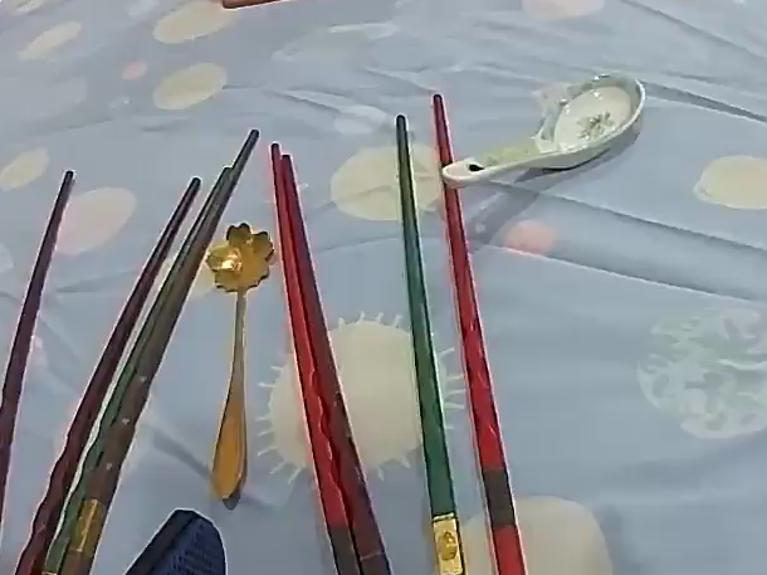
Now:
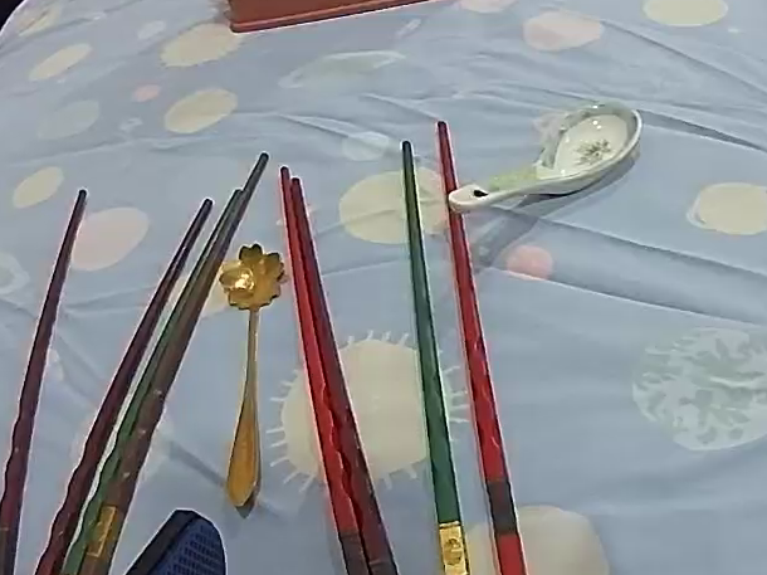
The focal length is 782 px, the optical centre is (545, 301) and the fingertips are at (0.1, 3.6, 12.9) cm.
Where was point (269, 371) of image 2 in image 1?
[257, 356]
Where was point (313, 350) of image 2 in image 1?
[302, 333]
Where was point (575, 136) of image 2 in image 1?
[576, 108]
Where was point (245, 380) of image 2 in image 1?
[232, 365]
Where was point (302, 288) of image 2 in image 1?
[291, 269]
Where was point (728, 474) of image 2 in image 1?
[738, 463]
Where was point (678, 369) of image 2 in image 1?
[685, 351]
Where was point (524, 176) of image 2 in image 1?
[523, 150]
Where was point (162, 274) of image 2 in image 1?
[148, 256]
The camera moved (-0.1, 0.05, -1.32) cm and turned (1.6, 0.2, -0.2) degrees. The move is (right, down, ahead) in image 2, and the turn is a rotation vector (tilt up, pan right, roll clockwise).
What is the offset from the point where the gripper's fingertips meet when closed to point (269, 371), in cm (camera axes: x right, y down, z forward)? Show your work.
Same point in image 1: (257, 356)
Lens distortion: too large to triangulate
Depth by eye ≈ 27.8 cm
Right of the camera ≈ -10.3 cm
Down from the camera ≈ 2.6 cm
Offset = (right, down, depth) − fingertips = (-10.3, 2.6, 27.8) − (0.1, 3.6, 12.9) = (-10.4, -1.0, 14.9) cm
Would closing now pinch that exact spot? no
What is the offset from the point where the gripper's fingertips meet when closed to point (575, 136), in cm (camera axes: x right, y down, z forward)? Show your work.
Same point in image 1: (576, 108)
Lens distortion: small
Without the rotation = (576, 108) rotated by (-1.6, -0.2, 0.2) degrees = (574, 131)
Shift in y = 131 − 136 = -5 px, too small to triangulate
Depth by eye ≈ 36.1 cm
Right of the camera = (x − centre x) × depth ÷ focal length = (575 − 545) × 36.1 ÷ 782 = 1.4 cm
Down from the camera = (y − centre y) × depth ÷ focal length = (136 − 301) × 36.1 ÷ 782 = -7.6 cm
Offset = (right, down, depth) − fingertips = (1.4, -7.6, 36.1) − (0.1, 3.6, 12.9) = (1.3, -11.2, 23.2) cm
Would closing now pinch that exact spot? no
